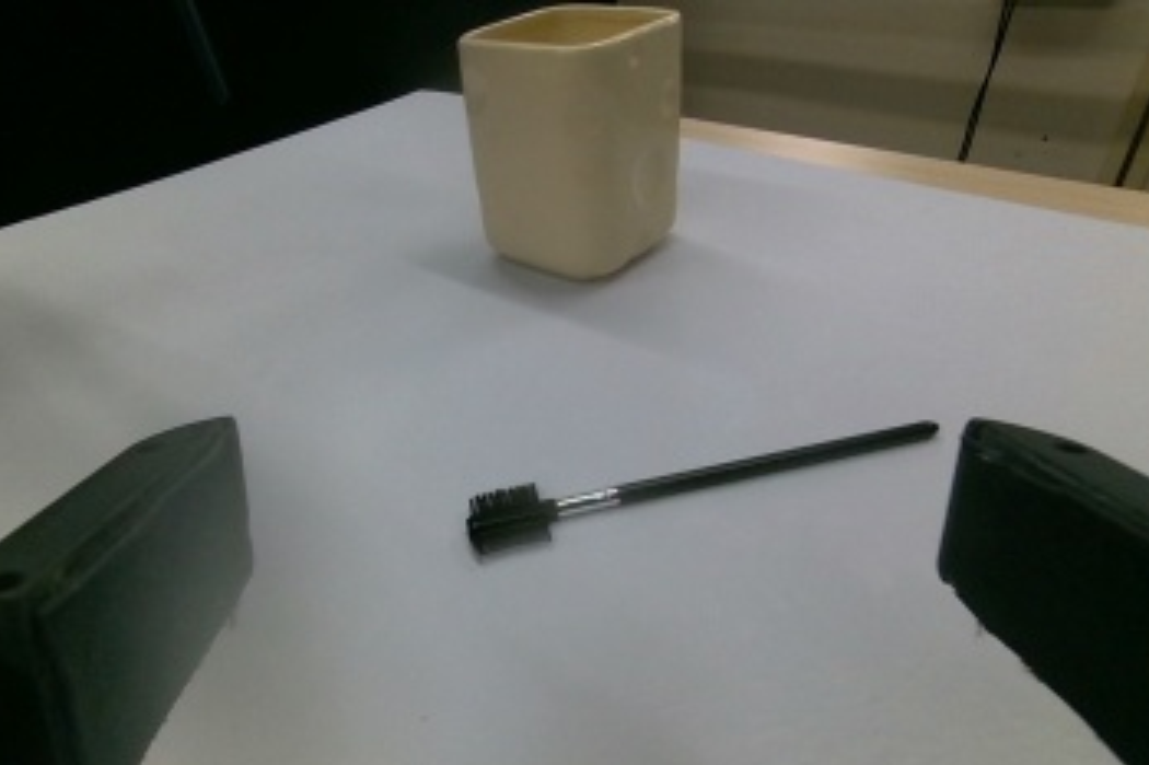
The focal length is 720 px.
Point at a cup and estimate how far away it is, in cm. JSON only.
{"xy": [569, 70], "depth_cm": 28.7}
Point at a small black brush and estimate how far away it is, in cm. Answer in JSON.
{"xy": [510, 517], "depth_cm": 22.7}
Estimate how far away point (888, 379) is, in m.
0.270
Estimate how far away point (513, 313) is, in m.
0.337
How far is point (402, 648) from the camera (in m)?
0.198
